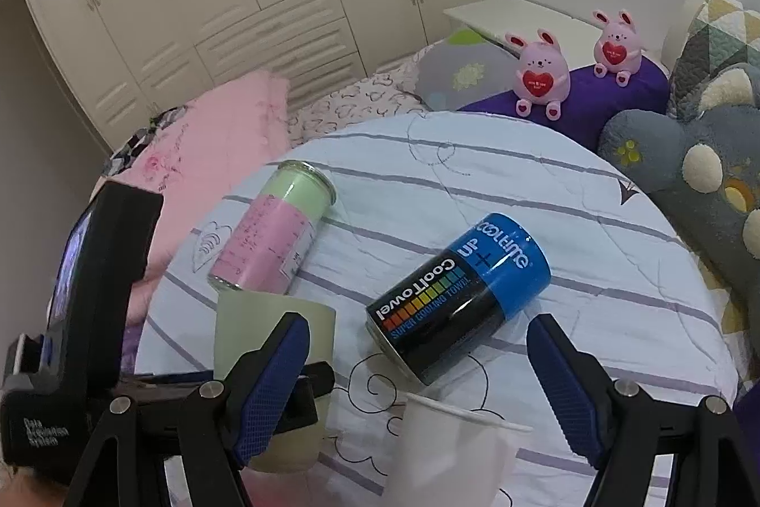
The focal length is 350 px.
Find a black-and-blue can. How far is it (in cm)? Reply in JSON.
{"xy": [455, 301], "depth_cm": 19.4}
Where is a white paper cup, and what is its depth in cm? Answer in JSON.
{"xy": [452, 463], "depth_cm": 13.5}
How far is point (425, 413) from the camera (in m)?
0.15
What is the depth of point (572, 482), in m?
0.15
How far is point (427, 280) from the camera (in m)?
0.20
